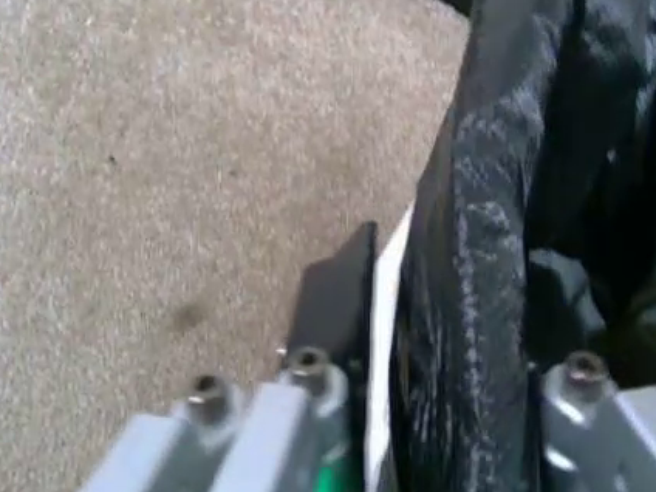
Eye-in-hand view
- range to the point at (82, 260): 322 millimeters
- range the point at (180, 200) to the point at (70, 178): 65 millimeters
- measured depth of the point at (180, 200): 355 millimeters
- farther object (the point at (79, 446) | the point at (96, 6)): The point at (96, 6)
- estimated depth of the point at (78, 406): 296 millimeters
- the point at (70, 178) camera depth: 334 millimeters
